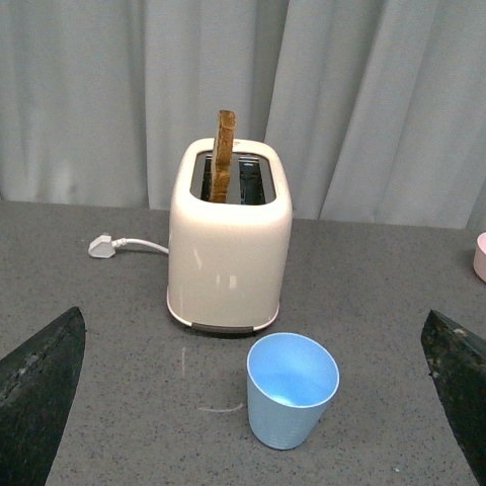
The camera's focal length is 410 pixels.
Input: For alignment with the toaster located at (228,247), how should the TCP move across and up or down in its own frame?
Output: Right: 0.6 cm, down: 13.7 cm
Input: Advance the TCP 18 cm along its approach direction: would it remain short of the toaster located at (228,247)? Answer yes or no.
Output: Yes
